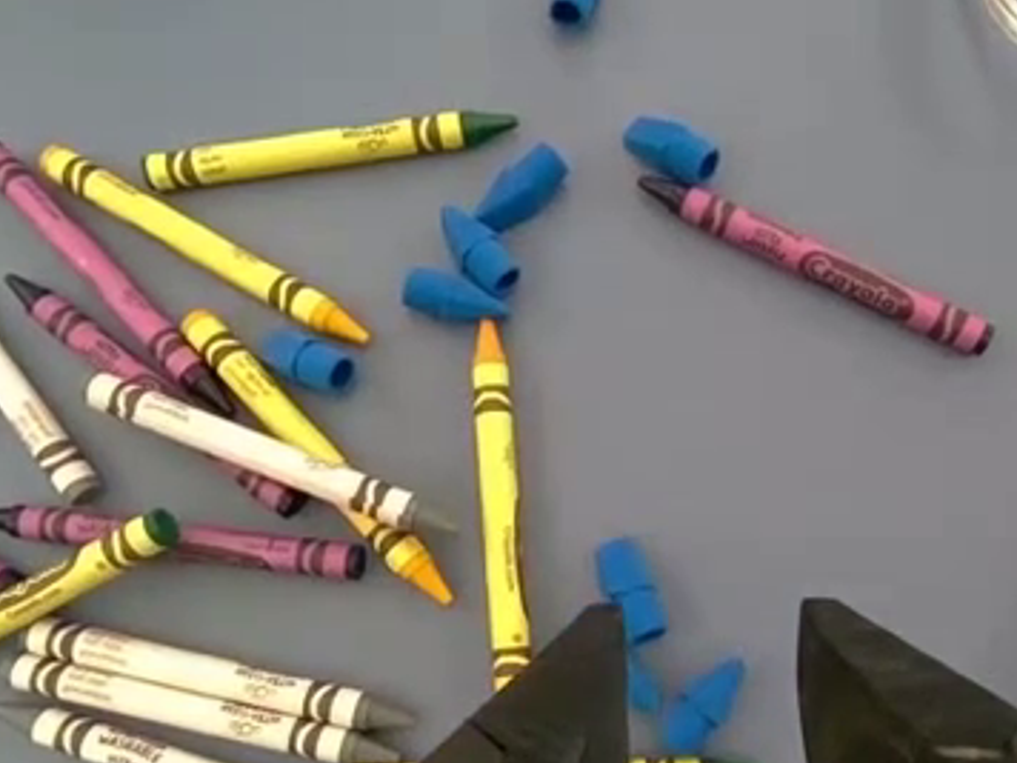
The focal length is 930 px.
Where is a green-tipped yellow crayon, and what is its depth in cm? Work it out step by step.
Position in the image: (429, 132)
Edge pixels: (147, 173), (515, 121)
Size in the image = sqrt((515 - 147)^2 + (173 - 121)^2) = 372 px
True size ≈ 9.0 cm
Distance from the camera = focal length * true size / size in the image = 930 * 9.0 / 372 = 22.5 cm
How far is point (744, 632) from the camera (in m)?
0.21
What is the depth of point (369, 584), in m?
0.21
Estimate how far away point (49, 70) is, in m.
0.23
